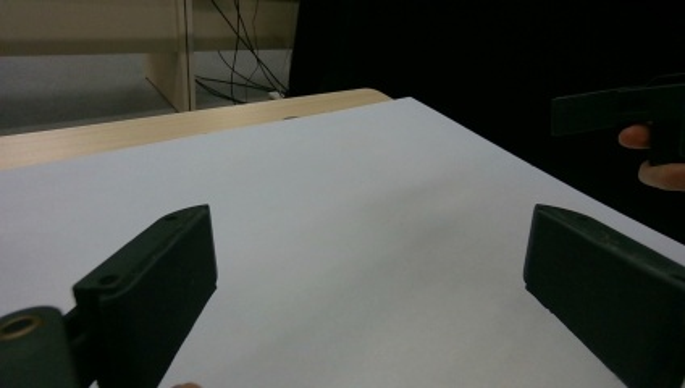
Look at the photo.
[INFO] depth at point [596, 230]: 0.08m
[INFO] point [230, 322] vs point [449, 194] closest: point [230, 322]
[INFO] Distance (point [425, 241], point [377, 118]): 0.27m
[INFO] range to point [12, 204]: 0.28m
[INFO] closer one (point [377, 118], point [425, 241]): point [425, 241]
[INFO] point [39, 143] z-depth: 0.38m
[INFO] estimated 3D distance, point [449, 194] to point [39, 143]: 0.47m
